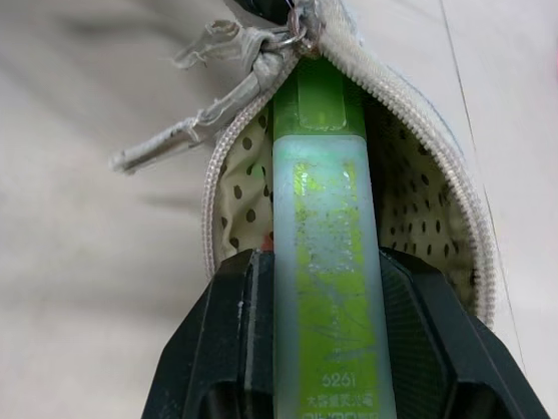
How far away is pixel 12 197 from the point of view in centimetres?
15.0

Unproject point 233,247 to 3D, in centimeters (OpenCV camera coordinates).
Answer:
(-1.1, 1.0, 10.0)

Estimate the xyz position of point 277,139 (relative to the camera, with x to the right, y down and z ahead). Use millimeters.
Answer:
(0, -17, 98)

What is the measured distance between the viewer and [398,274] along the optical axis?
7.9cm

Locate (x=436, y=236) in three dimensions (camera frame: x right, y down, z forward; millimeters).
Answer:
(38, 7, 96)

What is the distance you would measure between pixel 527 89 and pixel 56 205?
0.39 m

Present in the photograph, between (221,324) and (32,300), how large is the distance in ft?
0.36

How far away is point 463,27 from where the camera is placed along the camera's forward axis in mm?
348

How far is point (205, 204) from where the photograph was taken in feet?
0.31

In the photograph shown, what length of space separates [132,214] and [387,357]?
123mm

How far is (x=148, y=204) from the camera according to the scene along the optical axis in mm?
169

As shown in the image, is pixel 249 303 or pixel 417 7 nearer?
pixel 249 303

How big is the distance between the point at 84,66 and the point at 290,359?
0.16 meters

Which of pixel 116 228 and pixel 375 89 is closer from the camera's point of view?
pixel 375 89

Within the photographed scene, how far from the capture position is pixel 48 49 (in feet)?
0.57

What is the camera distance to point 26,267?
0.472ft

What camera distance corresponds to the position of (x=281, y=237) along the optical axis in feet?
0.29

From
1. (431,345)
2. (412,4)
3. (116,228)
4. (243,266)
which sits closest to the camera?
(431,345)

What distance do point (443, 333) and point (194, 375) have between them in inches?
1.55

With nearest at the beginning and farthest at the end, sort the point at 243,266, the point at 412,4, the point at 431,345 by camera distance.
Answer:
the point at 431,345, the point at 243,266, the point at 412,4

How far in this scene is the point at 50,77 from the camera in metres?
0.17

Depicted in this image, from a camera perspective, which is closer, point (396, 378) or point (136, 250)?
point (396, 378)
